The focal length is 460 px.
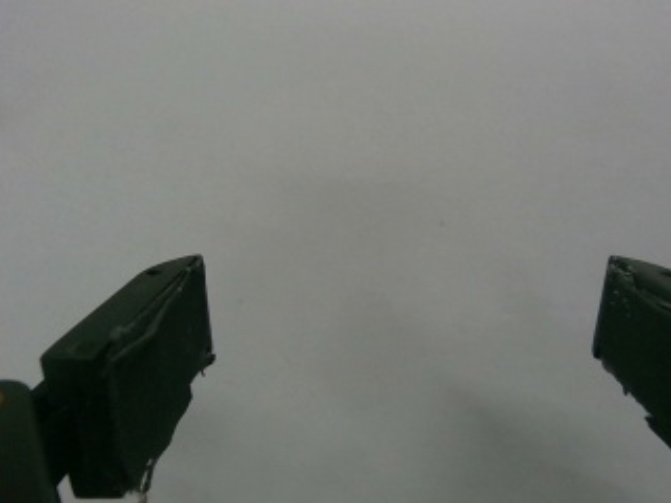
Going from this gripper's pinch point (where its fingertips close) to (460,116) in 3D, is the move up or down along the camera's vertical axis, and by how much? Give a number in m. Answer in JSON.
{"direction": "up", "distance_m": 0.065}

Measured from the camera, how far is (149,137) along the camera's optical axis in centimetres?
19.6

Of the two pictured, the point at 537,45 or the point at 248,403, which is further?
the point at 537,45

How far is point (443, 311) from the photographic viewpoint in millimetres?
146

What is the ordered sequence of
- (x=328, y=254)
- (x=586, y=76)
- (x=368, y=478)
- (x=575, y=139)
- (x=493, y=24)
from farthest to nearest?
(x=493, y=24), (x=586, y=76), (x=575, y=139), (x=328, y=254), (x=368, y=478)

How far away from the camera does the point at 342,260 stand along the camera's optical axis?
0.517 feet

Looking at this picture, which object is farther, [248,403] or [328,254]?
[328,254]

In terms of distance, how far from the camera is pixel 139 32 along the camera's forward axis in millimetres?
242

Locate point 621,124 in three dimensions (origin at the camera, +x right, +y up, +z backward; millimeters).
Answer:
(122, 54, -187)

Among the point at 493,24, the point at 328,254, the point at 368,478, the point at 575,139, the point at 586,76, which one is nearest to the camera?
the point at 368,478

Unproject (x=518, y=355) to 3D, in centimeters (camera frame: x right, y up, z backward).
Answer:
(5.7, -3.2, -13.7)

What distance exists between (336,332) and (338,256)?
0.03 meters

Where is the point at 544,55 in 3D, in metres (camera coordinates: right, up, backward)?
(0.101, 0.095, -0.213)

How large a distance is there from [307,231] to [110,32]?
0.561 feet

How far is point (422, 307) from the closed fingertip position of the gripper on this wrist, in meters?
0.04

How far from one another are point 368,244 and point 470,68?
0.11 m

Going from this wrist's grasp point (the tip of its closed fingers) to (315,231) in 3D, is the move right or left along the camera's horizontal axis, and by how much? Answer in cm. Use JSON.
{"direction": "left", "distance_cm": 2.2}

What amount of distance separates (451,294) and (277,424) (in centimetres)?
6.8

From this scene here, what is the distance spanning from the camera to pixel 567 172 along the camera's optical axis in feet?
0.57

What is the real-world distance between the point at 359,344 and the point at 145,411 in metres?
0.08

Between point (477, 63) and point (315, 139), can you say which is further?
point (477, 63)

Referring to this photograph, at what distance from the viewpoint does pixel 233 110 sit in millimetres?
202

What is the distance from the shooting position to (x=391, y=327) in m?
0.14

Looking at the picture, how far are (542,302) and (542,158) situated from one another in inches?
2.58

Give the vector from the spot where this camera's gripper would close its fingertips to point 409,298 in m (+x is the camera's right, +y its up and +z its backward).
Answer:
(0.009, -0.009, -0.037)

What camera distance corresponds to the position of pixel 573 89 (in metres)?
0.20

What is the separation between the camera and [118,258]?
162mm
